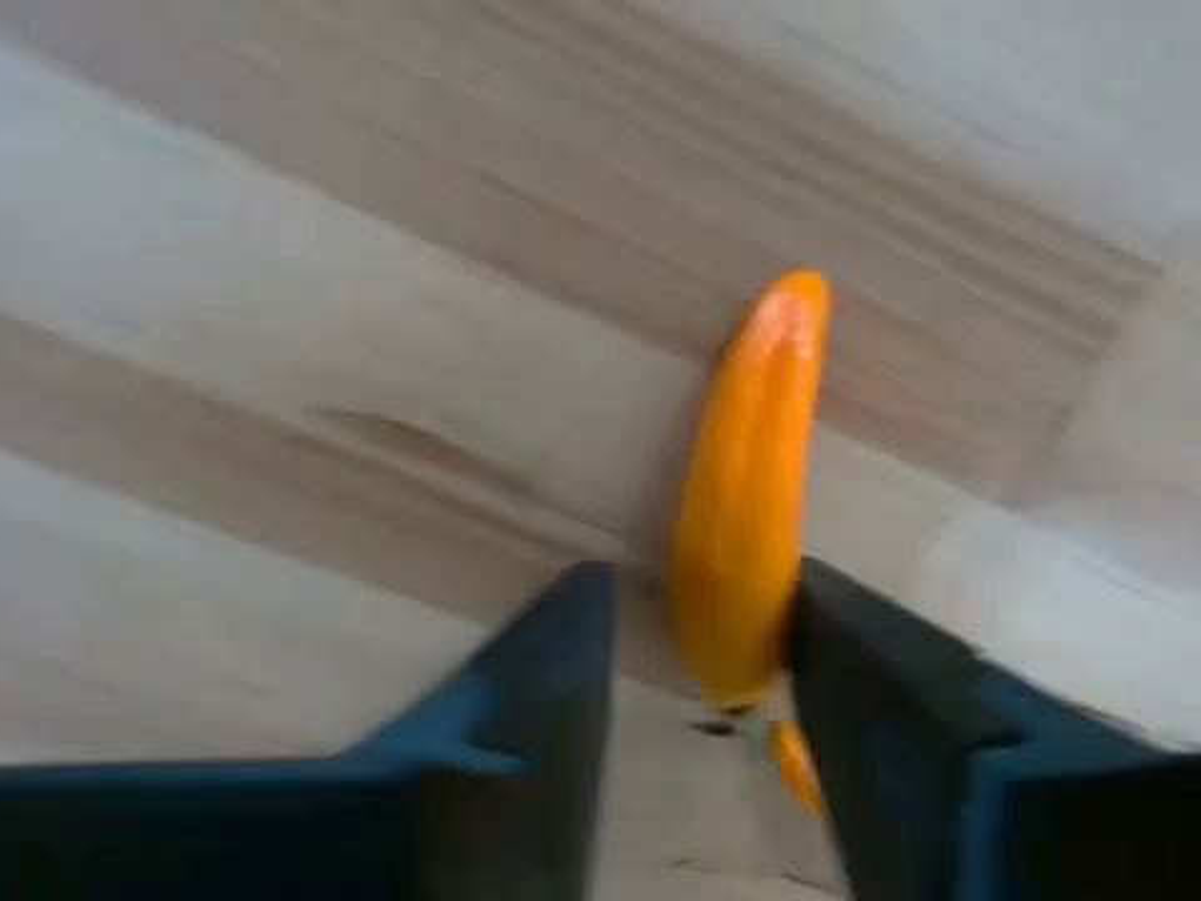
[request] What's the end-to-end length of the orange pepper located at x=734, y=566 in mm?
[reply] 54 mm
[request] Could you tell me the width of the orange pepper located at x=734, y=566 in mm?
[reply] 13 mm
